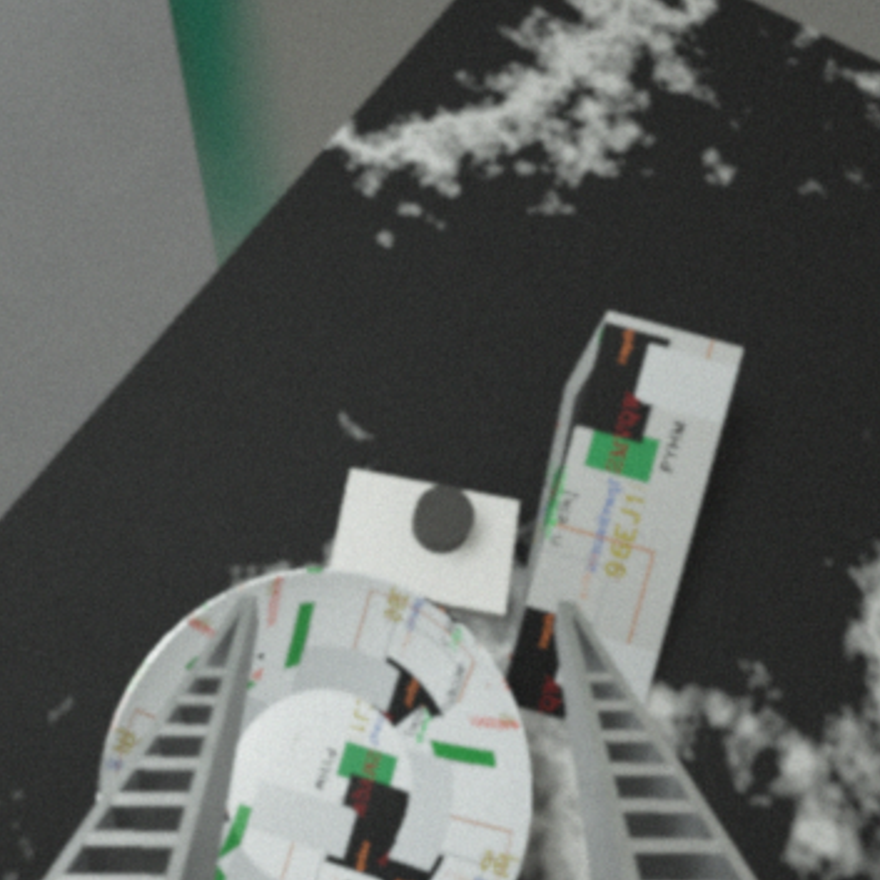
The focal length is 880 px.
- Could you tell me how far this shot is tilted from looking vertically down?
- 24 degrees.
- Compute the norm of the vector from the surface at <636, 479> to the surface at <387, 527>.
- 103 mm.
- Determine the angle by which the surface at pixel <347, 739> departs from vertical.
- 90 degrees.
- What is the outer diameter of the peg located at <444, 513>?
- 25 mm.
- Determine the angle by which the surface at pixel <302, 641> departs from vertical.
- 36 degrees.
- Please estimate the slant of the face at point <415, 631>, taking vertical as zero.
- 30 degrees.
